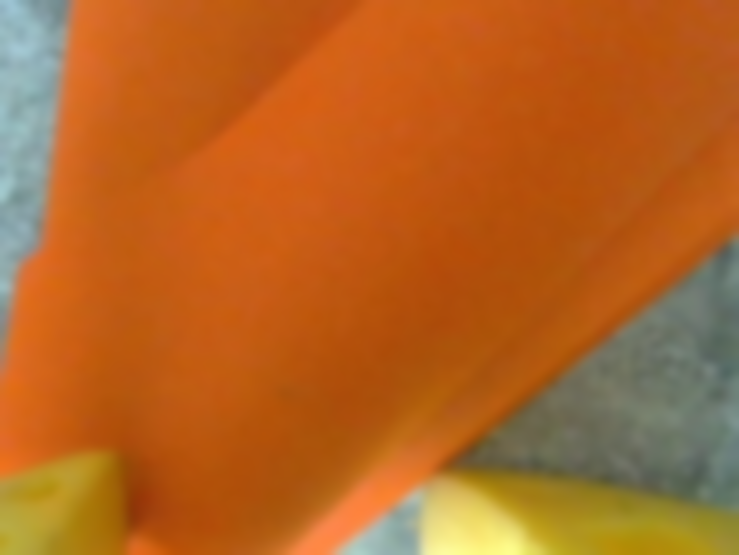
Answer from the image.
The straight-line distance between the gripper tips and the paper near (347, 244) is 3.6 centimeters.
